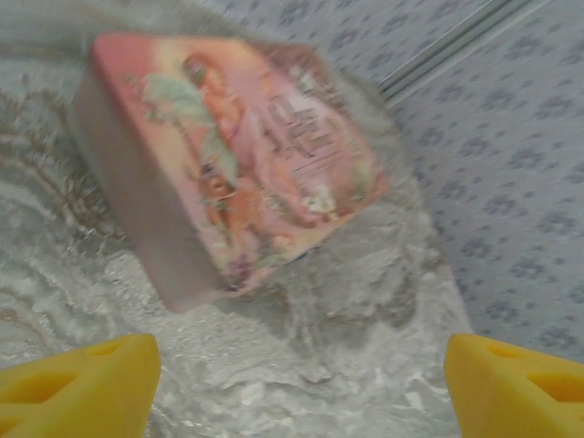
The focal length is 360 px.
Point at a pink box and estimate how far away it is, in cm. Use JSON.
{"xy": [230, 159], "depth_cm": 24.4}
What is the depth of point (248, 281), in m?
0.217
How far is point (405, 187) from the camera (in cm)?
61.6
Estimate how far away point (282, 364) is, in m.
0.315
